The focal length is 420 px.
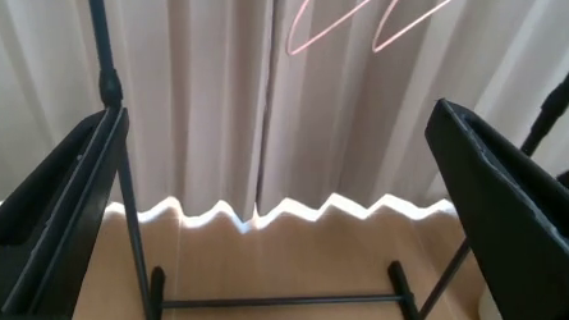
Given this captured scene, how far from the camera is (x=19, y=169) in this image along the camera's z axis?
4.061 ft

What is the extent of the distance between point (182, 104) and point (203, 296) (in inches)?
23.30

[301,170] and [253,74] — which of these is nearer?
[253,74]

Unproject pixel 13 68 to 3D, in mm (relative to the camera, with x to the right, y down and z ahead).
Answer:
(-691, -233, 991)

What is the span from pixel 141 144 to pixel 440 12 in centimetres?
88.2

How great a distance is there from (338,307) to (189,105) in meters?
0.75

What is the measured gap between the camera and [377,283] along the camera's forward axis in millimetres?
1387

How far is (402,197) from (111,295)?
1.05m

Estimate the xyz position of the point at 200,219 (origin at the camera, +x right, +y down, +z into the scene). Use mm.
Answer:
(-297, 207, 1459)

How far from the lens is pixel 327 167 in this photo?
1.35 metres

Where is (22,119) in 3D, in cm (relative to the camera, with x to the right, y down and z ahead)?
(-73.7, -11.3, 110.5)

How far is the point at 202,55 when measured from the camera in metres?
1.02

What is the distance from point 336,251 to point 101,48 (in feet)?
3.61

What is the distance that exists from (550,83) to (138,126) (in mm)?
1182

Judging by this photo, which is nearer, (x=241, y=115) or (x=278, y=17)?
(x=278, y=17)

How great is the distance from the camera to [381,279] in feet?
4.59

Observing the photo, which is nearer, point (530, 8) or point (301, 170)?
point (530, 8)

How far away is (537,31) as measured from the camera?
1.12 m

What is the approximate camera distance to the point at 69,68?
101.6cm

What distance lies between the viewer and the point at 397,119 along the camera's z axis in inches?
49.56

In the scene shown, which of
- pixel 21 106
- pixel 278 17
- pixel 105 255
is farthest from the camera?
pixel 105 255

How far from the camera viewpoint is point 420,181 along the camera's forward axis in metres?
1.51

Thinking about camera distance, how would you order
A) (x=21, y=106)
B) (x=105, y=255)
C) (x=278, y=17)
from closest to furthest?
(x=278, y=17) < (x=21, y=106) < (x=105, y=255)
